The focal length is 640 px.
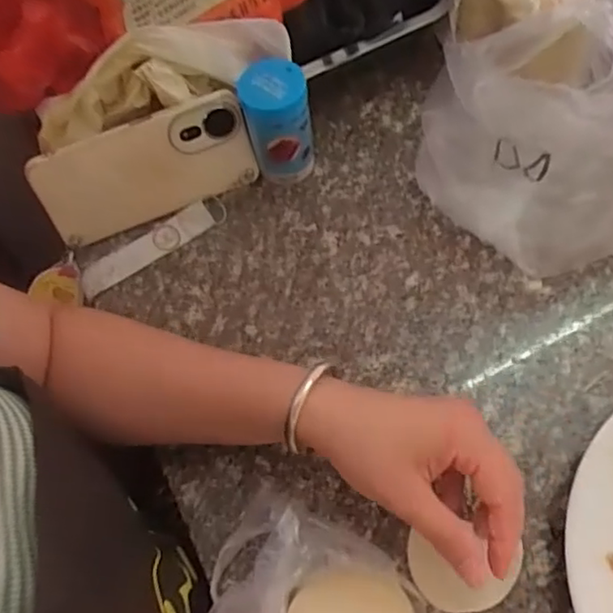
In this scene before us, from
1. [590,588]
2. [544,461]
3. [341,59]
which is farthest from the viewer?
[341,59]

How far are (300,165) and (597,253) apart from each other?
23.1 centimetres

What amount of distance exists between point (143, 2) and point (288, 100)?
13.6cm

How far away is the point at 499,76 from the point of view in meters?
0.410

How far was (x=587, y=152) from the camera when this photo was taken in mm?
410

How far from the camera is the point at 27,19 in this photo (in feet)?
1.505

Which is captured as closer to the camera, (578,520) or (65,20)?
(578,520)

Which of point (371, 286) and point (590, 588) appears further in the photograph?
point (371, 286)

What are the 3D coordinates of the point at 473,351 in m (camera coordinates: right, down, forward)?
(0.116, 0.031, 0.445)

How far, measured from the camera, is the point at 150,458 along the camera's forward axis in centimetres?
43.7

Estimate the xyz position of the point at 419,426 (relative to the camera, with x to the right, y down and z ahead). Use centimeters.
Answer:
(5.7, 6.1, 32.3)

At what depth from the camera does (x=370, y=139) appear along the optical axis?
537 mm

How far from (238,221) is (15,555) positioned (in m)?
0.305

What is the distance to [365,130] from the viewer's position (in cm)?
54.2

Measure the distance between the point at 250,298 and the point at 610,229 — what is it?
10.51 inches

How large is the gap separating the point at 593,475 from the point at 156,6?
0.441 meters

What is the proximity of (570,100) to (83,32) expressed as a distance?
349mm

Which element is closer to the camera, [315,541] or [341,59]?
[315,541]

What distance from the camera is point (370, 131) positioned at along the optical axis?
54.2 centimetres

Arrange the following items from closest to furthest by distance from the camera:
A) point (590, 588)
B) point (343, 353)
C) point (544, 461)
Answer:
point (590, 588) → point (544, 461) → point (343, 353)

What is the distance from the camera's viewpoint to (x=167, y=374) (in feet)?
1.224

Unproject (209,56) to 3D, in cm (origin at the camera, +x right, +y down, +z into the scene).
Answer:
(-7.2, -18.6, 47.5)

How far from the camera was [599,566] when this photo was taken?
0.360 meters
